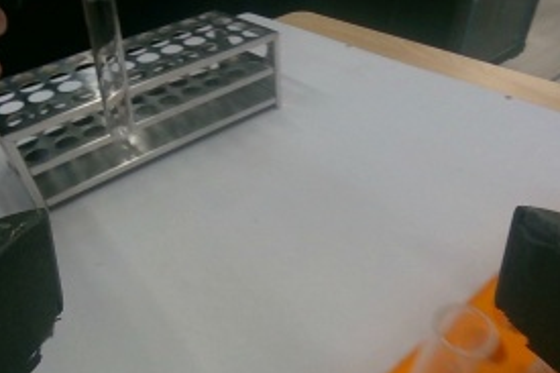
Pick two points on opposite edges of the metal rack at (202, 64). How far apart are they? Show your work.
Real size ≈ 24.3 cm
Opposite edges: (5, 150), (277, 51)
Size in pixels = √((277 − 5)² + (150 − 51)²) = 289 px
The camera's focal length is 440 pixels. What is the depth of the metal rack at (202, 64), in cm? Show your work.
Distance = focal length × real size ÷ size in pixels = 440 × 24.3 ÷ 289 = 37.0 cm
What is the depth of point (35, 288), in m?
0.077
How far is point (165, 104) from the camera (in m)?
0.378
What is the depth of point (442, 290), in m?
0.262
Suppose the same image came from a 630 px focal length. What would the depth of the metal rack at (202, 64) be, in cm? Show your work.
Distance = focal length × real size ÷ size in pixels = 630 × 24.3 ÷ 289 = 53.0 cm
